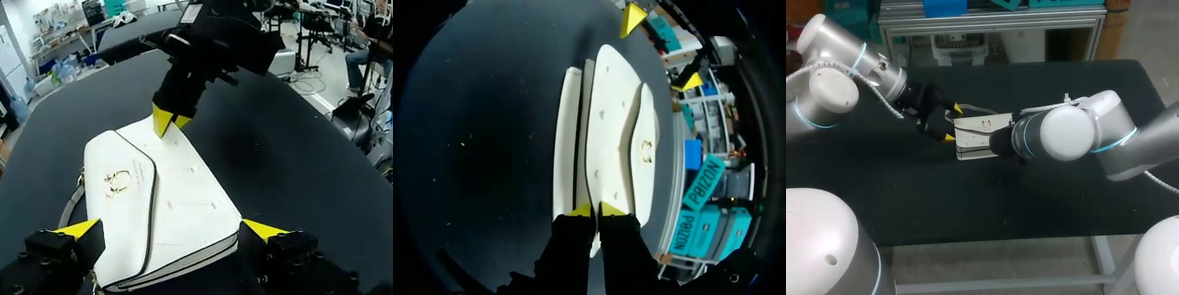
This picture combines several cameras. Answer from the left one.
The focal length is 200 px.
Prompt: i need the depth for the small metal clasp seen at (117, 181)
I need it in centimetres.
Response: 19.2 cm

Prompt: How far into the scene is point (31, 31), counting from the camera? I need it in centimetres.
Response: 279.5 cm

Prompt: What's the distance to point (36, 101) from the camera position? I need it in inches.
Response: 115.2 in

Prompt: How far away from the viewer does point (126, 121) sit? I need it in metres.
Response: 0.357 m

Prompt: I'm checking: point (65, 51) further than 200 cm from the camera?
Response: Yes

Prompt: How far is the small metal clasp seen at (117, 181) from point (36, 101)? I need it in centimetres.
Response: 425.2 cm

